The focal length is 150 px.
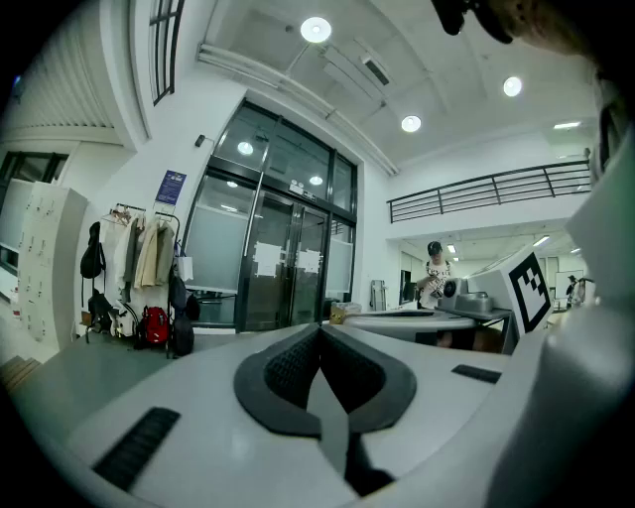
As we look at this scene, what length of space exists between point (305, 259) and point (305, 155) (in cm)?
244.0

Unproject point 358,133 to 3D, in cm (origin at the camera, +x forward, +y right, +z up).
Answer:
(325.7, 107.6, 305.3)

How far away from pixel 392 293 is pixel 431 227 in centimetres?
230.4

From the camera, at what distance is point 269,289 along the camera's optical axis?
96.76 inches

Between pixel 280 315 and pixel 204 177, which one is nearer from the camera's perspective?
pixel 204 177

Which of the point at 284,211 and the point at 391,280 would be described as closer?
the point at 284,211

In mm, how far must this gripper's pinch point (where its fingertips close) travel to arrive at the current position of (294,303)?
2806

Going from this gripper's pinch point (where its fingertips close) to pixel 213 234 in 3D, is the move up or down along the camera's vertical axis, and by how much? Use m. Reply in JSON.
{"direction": "up", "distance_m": 0.293}

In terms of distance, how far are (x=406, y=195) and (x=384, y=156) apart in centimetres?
138.7

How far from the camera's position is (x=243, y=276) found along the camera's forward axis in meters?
2.18

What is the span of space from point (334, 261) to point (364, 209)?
5.230ft

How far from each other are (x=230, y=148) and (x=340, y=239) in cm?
305.8

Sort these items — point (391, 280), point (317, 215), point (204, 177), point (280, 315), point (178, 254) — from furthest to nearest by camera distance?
point (391, 280), point (317, 215), point (280, 315), point (204, 177), point (178, 254)

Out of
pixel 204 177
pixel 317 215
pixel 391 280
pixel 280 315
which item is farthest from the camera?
pixel 391 280

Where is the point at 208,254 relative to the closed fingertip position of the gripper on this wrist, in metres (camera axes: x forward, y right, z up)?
(1.847, -1.625, -0.008)

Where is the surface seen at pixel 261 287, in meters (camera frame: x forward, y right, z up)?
(2.381, -0.932, -0.616)

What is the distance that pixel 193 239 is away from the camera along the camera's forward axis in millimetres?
1834

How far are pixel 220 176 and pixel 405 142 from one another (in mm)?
4810

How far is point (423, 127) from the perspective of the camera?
9.373ft

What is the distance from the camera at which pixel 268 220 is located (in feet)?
8.27

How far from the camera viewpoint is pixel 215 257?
2.02 meters

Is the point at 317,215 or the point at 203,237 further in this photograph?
the point at 317,215

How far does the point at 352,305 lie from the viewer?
3.11 meters

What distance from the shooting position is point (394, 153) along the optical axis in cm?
397.1

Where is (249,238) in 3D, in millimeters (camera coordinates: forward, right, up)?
(2301, -1095, 191)

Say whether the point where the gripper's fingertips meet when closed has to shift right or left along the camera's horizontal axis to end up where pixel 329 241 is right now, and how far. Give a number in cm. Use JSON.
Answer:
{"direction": "right", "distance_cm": 26.6}

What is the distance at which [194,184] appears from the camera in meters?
1.61
